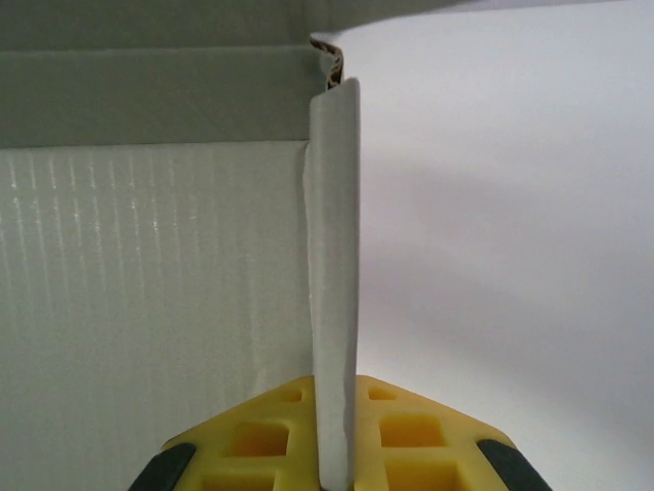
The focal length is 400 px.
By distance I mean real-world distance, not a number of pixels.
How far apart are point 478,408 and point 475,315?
0.063 meters

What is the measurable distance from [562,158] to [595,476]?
0.229 metres

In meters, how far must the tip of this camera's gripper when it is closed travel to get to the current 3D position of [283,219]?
0.054

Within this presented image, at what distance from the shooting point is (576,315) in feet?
0.810

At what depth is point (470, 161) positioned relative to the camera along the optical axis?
36.6cm

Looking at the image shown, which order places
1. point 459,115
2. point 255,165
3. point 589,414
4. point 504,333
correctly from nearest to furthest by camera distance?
point 255,165, point 589,414, point 504,333, point 459,115

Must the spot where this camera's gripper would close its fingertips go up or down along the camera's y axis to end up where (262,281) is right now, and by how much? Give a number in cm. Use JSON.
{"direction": "up", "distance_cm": 2.4}

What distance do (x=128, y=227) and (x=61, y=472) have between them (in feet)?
0.270

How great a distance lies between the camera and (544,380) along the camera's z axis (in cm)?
23.5

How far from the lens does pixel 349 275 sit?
5.8 cm

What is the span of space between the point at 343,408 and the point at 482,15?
1.891 feet

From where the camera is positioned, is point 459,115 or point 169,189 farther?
point 459,115

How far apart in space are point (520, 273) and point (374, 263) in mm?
118

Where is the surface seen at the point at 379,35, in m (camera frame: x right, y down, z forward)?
(0.077, -0.321, 0.608)

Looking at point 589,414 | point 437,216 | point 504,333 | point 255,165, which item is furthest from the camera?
point 437,216

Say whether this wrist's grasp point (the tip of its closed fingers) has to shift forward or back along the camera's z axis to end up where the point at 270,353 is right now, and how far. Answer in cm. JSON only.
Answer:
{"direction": "forward", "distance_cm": 3.0}

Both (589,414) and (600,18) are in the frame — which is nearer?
(589,414)

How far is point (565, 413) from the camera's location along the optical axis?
0.723 ft

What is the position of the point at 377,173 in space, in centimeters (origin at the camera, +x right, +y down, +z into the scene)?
(5.1, -7.5, 41.9)

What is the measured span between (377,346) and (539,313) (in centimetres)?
11.3

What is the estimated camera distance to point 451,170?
0.370 meters

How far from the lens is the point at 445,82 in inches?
17.94

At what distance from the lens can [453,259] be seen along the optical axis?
0.313m

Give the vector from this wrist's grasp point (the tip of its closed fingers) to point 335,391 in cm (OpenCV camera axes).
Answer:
(0.0, -1.4, -3.5)

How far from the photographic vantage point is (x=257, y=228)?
12.2cm

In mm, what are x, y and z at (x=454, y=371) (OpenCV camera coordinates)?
(83, 84, 263)

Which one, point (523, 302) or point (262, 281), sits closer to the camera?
point (262, 281)
